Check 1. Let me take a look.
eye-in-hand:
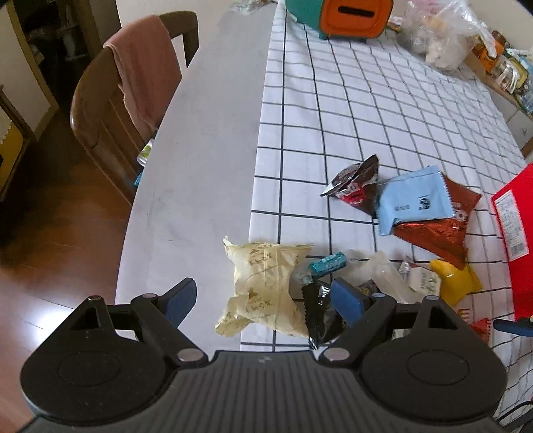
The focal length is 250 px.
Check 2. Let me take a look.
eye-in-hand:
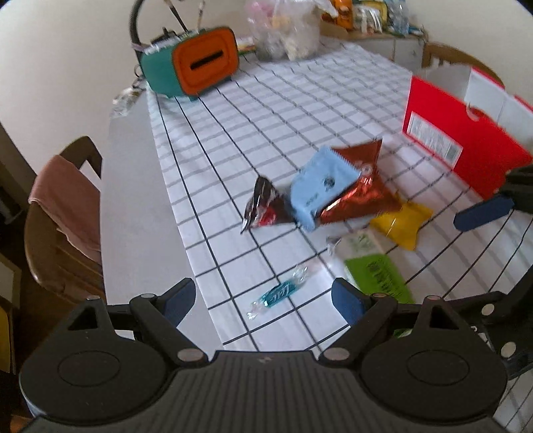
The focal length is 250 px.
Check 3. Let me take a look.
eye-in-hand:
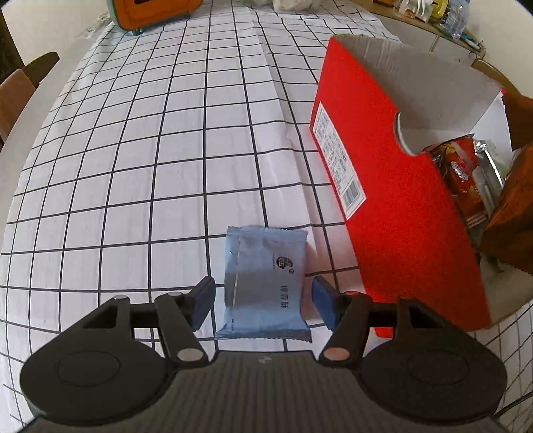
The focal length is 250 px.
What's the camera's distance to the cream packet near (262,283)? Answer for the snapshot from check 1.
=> about 16.1 centimetres
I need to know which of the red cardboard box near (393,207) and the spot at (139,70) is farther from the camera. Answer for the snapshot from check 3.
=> the spot at (139,70)
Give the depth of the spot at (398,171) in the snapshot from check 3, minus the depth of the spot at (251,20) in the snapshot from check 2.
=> -37.5 centimetres
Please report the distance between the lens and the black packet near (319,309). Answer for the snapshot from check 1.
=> about 17.5 centimetres
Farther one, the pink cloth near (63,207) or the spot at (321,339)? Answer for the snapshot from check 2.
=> the pink cloth near (63,207)
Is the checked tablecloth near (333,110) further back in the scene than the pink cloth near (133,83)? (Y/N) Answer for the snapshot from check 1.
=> N
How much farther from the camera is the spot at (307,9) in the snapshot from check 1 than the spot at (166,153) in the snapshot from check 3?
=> 13.0 centimetres
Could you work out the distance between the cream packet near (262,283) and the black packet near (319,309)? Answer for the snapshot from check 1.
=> about 5.1 centimetres
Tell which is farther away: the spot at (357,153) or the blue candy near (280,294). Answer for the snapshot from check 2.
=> the spot at (357,153)
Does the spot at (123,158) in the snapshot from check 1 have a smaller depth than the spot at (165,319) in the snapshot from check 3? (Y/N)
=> N
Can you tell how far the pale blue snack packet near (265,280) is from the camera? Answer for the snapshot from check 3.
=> about 14.2 centimetres
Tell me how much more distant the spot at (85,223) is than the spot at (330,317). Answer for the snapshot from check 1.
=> about 82.3 centimetres
